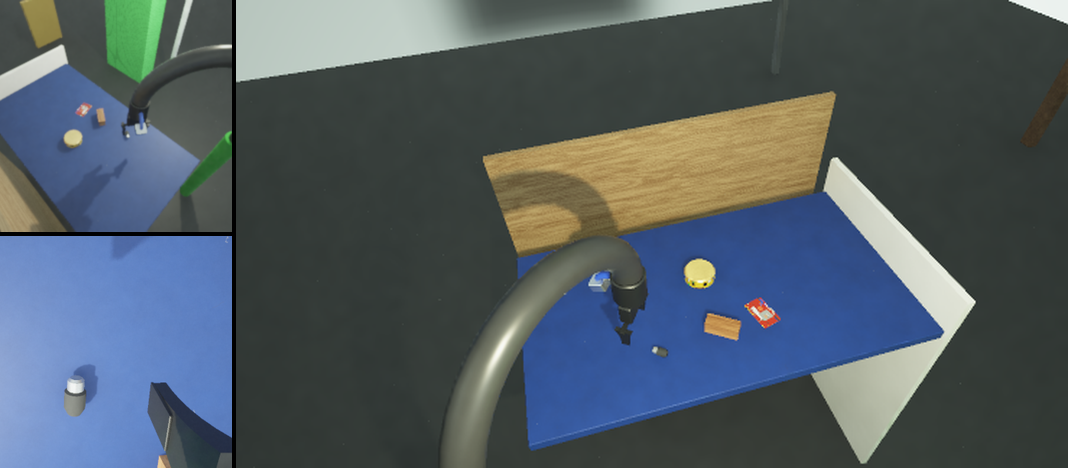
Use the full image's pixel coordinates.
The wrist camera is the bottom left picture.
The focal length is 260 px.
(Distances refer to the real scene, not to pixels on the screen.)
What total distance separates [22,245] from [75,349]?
97 mm

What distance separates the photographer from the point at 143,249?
22.1 cm

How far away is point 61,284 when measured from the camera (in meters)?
0.216

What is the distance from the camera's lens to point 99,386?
25.4cm

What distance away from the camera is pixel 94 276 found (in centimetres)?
22.0

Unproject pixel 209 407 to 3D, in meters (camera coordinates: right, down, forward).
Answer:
(0.096, 0.059, 0.287)

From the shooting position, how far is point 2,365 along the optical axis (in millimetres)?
228

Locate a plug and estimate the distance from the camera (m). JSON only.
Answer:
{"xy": [75, 395], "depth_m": 0.230}

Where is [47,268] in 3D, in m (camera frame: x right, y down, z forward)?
(-0.057, -0.068, 0.210)

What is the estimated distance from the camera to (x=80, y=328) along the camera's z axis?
0.759 ft

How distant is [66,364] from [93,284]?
0.076 metres

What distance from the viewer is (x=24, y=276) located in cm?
20.8

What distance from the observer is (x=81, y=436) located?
0.883ft
